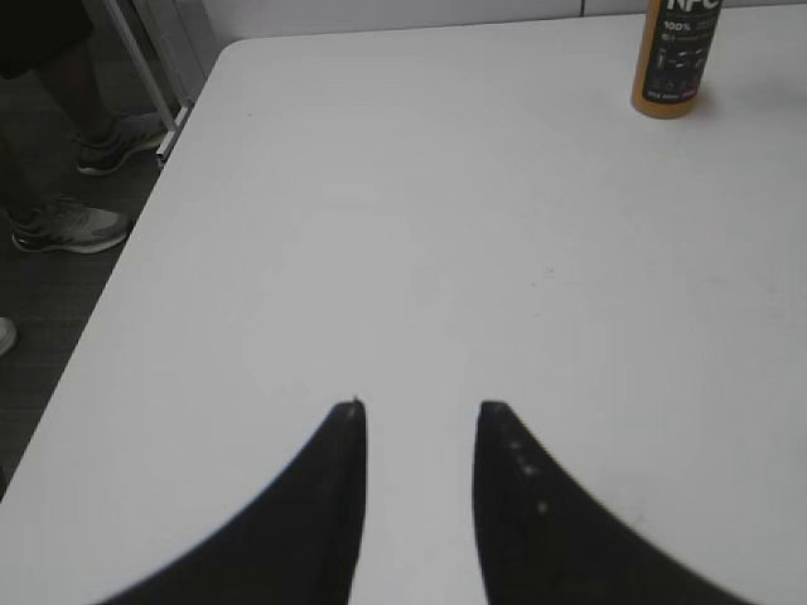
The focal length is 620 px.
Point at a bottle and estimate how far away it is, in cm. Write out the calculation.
Position in the image: (679, 25)
Endpoints: (641, 49), (705, 62)
Apparent size = sqrt((705 - 641)**2 + (62 - 49)**2) = 65 px
Actual size ~ 4.9 cm
Distance from the camera = focal length * actual size / apparent size = 620 * 4.9 / 65 = 46.7 cm
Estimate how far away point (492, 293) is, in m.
0.411
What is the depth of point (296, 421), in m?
0.362
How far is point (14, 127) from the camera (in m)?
1.797
